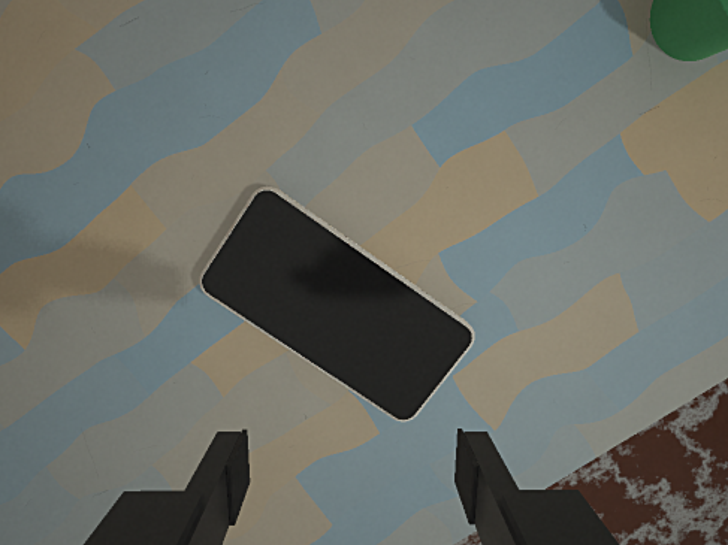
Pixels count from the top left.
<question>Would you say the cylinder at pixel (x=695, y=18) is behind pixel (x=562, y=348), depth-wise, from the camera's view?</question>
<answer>No</answer>
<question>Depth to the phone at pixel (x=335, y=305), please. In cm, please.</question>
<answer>Roughly 21.8 cm.</answer>
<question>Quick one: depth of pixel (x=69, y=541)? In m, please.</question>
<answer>Maybe 0.251 m.</answer>
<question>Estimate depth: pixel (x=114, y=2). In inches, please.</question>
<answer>I'd estimate 7.8 in.</answer>
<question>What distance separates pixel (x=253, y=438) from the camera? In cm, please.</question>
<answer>Its depth is about 24.0 cm.</answer>
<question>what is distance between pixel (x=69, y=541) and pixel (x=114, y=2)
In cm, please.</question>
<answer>Somewhere around 31.3 cm.</answer>
